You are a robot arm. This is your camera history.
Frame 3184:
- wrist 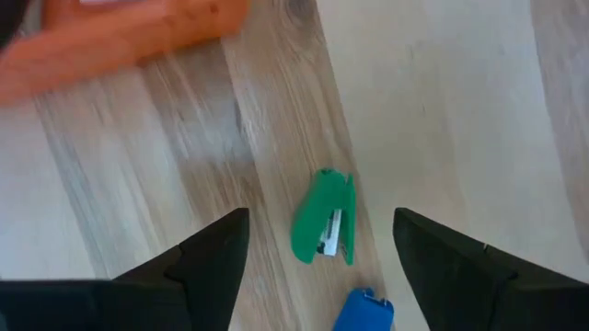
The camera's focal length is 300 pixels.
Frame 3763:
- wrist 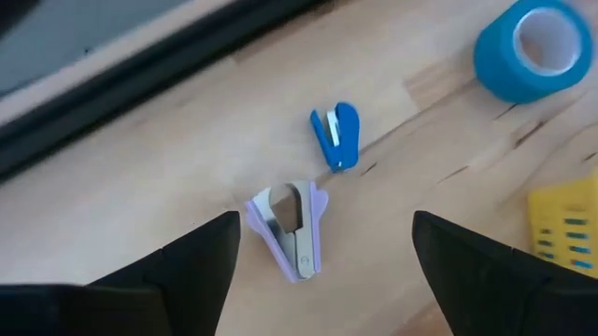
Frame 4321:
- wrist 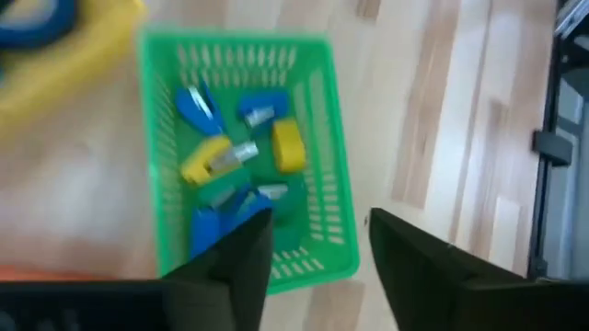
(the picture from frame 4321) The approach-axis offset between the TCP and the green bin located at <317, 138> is 10.7 cm.
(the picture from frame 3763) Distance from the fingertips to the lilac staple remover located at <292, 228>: 7.5 cm.
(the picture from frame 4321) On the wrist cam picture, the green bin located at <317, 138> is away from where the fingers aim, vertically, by 0.4 cm up.
